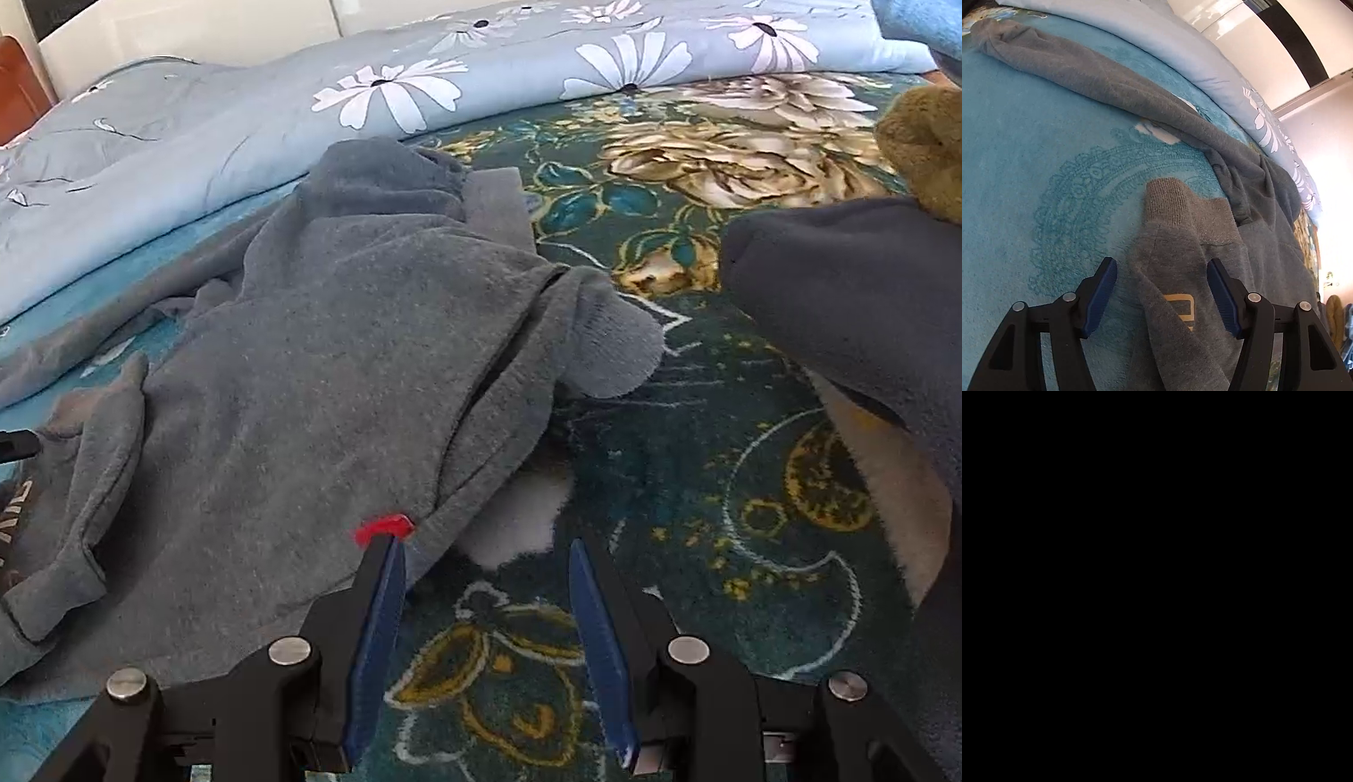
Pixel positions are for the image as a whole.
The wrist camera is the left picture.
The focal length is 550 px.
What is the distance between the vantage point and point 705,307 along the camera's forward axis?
0.258 m

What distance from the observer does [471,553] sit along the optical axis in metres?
0.191

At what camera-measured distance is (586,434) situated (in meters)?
0.219

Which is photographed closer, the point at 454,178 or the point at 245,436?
the point at 245,436

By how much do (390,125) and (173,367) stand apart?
364 millimetres

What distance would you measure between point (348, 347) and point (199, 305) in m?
0.192

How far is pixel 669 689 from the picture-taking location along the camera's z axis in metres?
0.070

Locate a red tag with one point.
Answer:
[385, 529]

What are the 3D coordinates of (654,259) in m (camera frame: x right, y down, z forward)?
(0.098, -0.075, 0.295)

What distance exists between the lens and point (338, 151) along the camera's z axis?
1.192 feet

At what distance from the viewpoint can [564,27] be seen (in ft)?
2.046

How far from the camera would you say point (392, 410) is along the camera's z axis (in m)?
0.195

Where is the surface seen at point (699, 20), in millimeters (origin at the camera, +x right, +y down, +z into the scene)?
(278, -476, 544)

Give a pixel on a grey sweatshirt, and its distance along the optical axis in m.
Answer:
[325,364], 0.240 m

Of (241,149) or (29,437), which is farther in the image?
(241,149)

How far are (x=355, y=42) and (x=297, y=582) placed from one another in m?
1.333

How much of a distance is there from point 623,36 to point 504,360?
550mm

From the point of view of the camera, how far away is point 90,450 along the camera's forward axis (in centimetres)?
24.0

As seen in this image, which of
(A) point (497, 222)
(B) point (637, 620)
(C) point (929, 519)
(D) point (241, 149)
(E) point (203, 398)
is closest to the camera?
(B) point (637, 620)

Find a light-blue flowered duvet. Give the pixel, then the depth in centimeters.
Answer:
[395,86], 53.0 centimeters
